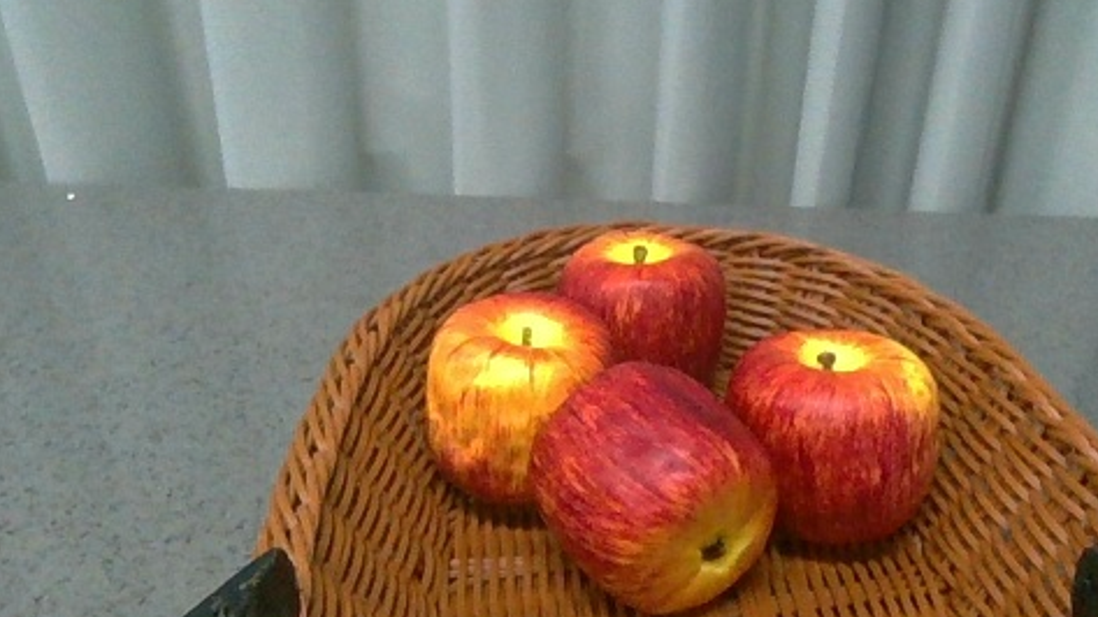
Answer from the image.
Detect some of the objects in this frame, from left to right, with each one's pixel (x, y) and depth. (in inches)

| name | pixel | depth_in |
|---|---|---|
| red apple | [502, 365] | 11.7 |
| red apple | [660, 495] | 10.0 |
| red apple | [660, 298] | 13.6 |
| red apple | [846, 420] | 11.1 |

